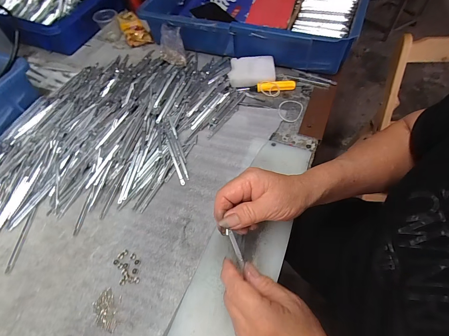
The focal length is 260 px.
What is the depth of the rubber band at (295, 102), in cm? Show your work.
Edge pixels: (277, 111), (303, 111)
Actual span ≈ 4.4 cm
Apparent span = 303 - 277 = 26 px
Distance from the camera = focal length · actual span / apparent span = 260 · 4.4 / 26 = 44.0 cm
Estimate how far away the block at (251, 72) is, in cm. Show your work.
Edge pixels: (227, 74), (275, 71)
Actual span ≈ 9.2 cm
Apparent span = √((275 - 227)² + (74 - 71)²) = 48 px
Distance from the camera = focal length · actual span / apparent span = 260 · 9.2 / 48 = 49.8 cm
